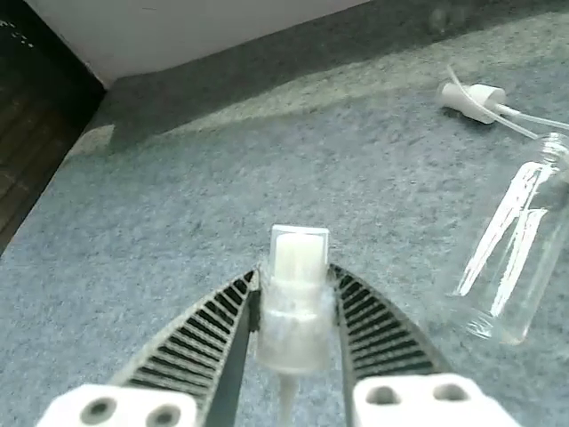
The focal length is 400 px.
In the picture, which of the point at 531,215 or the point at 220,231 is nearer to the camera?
the point at 531,215

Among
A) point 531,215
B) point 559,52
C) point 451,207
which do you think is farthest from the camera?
point 559,52

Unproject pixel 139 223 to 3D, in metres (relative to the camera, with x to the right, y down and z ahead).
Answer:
(-0.131, 0.011, 0.363)

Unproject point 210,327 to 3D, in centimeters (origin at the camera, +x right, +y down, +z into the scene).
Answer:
(-1.9, 2.9, 10.2)

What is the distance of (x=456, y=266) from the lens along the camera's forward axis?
220 millimetres

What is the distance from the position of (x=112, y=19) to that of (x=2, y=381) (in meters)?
0.408

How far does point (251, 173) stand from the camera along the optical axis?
0.336 m

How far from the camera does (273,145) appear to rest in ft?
1.128

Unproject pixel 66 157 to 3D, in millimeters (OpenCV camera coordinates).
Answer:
(-270, -67, 500)

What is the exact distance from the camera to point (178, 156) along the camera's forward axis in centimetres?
39.6

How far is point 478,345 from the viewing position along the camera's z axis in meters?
0.195

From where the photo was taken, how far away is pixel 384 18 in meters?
0.375

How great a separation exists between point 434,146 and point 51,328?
334 mm

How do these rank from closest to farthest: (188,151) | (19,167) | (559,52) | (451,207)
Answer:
(451,207) → (559,52) → (188,151) → (19,167)

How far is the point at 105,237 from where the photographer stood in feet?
1.228

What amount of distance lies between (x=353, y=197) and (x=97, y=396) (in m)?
0.221

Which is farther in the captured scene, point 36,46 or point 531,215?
point 36,46

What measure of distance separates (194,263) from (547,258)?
22.7 centimetres

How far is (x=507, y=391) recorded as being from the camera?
18.0cm

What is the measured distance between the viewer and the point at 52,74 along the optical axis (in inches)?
20.50

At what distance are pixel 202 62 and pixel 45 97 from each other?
0.210m

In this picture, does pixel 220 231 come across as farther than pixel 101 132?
No

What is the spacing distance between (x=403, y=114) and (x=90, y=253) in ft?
0.976
